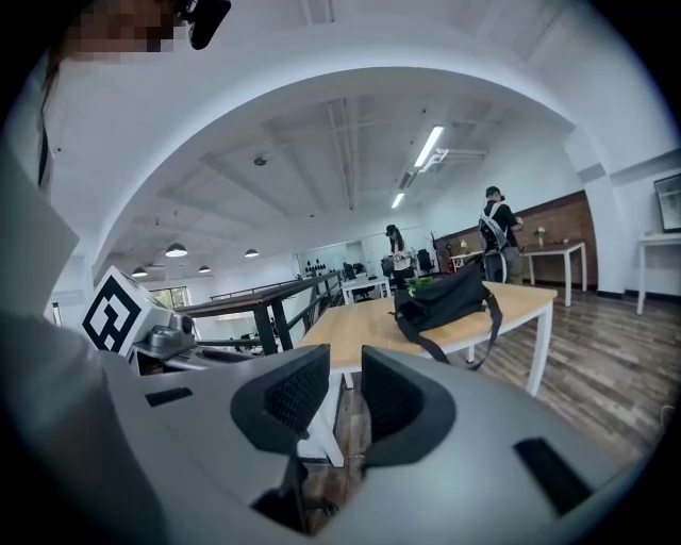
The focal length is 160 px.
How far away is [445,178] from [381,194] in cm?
225.5

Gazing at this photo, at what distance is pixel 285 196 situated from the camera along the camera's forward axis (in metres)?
4.647

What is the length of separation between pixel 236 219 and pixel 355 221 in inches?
166.86

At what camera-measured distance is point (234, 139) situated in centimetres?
212.2

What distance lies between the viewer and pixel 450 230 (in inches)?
169.38

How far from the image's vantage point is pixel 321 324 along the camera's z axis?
909 millimetres

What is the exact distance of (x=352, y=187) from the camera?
4.511 m

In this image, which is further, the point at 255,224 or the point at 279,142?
the point at 255,224

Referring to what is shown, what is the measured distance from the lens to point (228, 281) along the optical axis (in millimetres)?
5423

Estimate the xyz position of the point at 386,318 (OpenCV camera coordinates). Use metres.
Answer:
(0.226, 0.252, 0.774)

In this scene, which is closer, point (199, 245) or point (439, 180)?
point (439, 180)

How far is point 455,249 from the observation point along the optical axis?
4248 mm

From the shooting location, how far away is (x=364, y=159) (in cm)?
342.1

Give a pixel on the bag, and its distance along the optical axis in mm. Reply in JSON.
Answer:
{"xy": [448, 299], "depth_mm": 559}

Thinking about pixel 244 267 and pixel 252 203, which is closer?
pixel 252 203

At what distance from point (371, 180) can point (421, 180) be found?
4.869ft

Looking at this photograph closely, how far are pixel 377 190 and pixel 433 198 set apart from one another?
6.373 ft

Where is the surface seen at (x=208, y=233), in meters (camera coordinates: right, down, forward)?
(-4.795, -1.258, 4.728)
